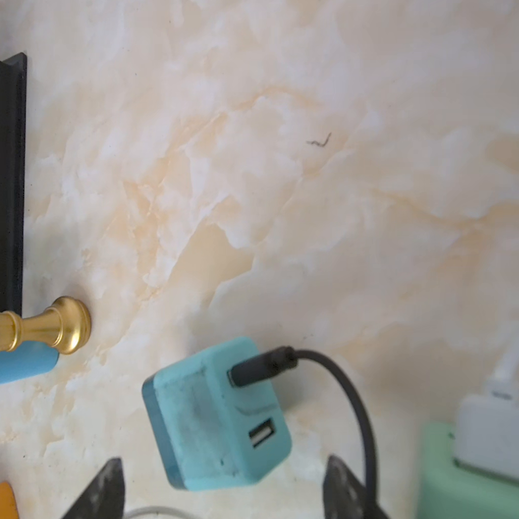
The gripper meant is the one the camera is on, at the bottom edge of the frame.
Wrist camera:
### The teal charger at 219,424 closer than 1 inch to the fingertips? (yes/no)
Yes.

